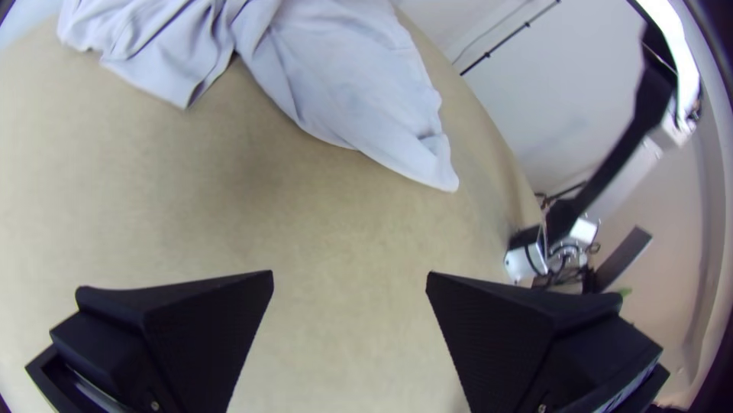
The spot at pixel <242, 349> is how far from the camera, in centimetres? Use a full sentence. The spot at pixel <242, 349> has a depth from the camera of 7.6 cm.
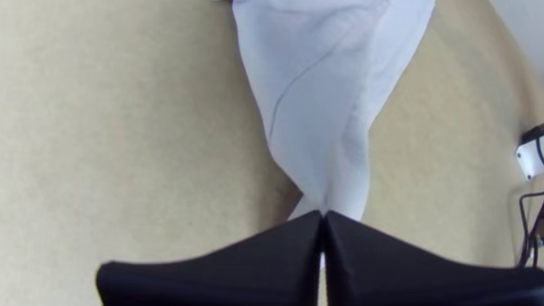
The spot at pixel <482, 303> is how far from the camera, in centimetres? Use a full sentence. The spot at pixel <482, 303> has a depth from the camera of 3.5 cm.
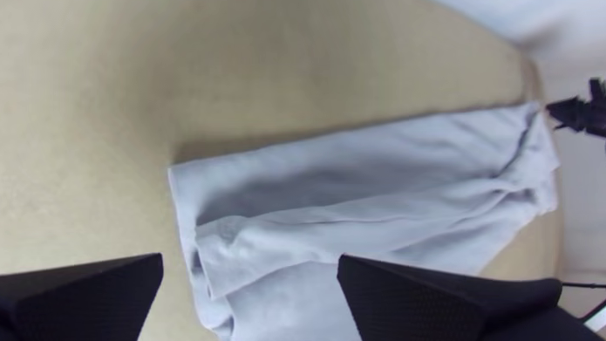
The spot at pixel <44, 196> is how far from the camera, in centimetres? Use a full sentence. The spot at pixel <44, 196> has a depth from the camera of 12.3 cm.
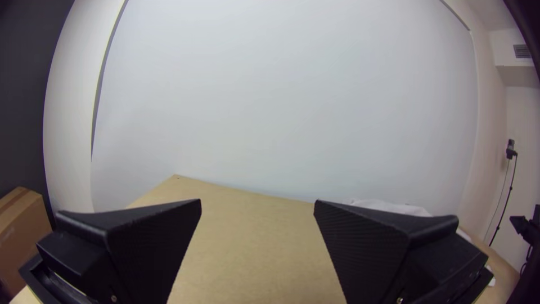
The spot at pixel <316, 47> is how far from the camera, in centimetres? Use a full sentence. The spot at pixel <316, 47> has a depth from the camera of 49.5 cm.
